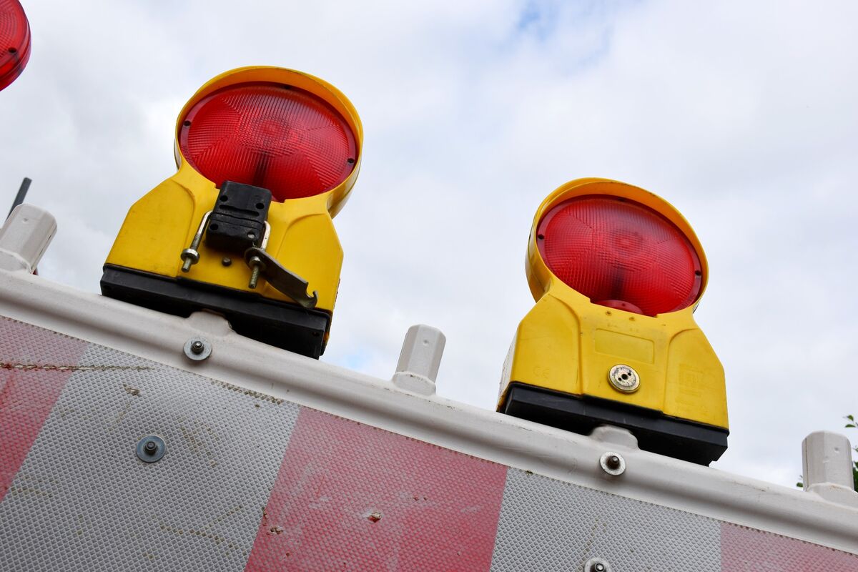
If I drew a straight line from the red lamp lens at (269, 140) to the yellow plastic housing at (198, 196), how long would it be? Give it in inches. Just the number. 4.3
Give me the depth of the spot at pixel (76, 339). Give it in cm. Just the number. 98.8
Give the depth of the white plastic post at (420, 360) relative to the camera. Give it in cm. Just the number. 105.8
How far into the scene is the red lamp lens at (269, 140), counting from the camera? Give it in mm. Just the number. 1173
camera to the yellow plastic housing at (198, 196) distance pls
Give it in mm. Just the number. 1110
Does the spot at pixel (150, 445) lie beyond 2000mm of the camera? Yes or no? no
